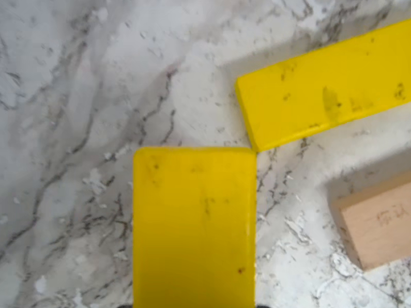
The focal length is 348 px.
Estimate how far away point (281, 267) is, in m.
0.15
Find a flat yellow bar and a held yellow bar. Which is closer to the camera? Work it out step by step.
Flat yellow bar: pixel (355, 77), depth ~ 13.7 cm
Held yellow bar: pixel (193, 237), depth ~ 7.5 cm
Comparison: 7.5 < 13.7
Closer: held yellow bar
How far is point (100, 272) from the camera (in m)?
0.15
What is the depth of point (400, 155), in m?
0.15
